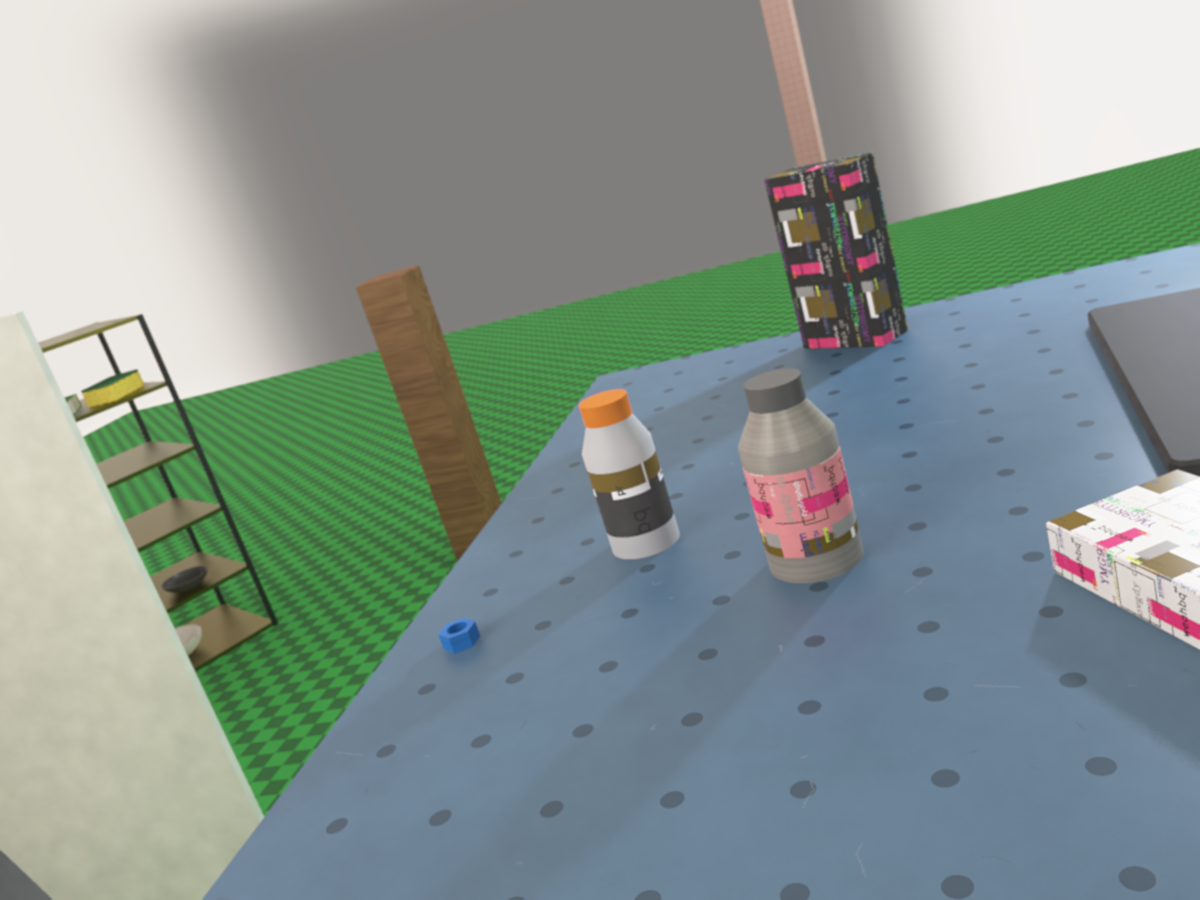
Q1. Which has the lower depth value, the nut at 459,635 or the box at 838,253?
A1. The nut.

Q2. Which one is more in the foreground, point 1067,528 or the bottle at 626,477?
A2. Point 1067,528.

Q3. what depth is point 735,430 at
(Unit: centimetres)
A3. Approx. 79.3 cm.

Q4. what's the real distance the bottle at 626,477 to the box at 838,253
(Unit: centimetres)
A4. Approx. 38.0 cm.

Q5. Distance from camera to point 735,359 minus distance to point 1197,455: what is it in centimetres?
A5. Approx. 46.9 cm.

